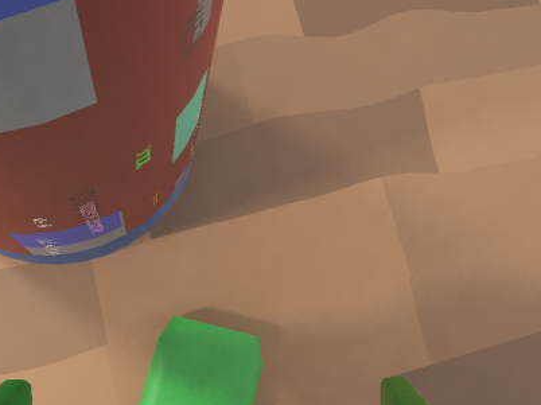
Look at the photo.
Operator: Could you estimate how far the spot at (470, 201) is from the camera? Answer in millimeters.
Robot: 178 mm
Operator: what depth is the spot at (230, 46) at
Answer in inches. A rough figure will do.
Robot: 7 in
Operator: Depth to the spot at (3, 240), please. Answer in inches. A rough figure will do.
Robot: 5 in
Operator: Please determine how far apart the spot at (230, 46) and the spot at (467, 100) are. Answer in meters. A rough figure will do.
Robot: 0.07 m
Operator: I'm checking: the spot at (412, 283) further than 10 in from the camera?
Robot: Nope
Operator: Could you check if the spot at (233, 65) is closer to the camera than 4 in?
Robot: Nope
